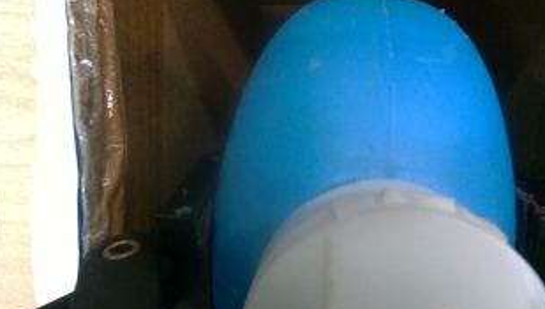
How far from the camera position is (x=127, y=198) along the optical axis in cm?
7.2

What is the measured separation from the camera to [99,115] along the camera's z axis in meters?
0.071

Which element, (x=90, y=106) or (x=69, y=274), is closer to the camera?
(x=90, y=106)

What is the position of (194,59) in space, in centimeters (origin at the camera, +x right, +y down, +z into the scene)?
(-2.2, -2.7, 11.0)

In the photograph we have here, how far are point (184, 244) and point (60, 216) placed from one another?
233 millimetres

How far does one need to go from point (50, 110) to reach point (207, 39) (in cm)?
18.0

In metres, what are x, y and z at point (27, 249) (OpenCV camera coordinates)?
(-0.170, 0.066, 0.284)

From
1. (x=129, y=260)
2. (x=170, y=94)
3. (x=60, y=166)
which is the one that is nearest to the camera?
(x=129, y=260)

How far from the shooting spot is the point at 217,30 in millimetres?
119

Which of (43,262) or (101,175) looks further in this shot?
(43,262)

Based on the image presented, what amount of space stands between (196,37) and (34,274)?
9.92 inches

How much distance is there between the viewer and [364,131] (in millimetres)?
64

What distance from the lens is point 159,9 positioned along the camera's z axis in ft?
0.288

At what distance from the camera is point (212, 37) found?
119 millimetres

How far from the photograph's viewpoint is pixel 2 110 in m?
0.270

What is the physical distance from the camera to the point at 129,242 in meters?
0.068

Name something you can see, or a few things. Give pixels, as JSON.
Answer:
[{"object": "white cap", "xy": [394, 281]}, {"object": "blue bottle", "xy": [367, 113]}]
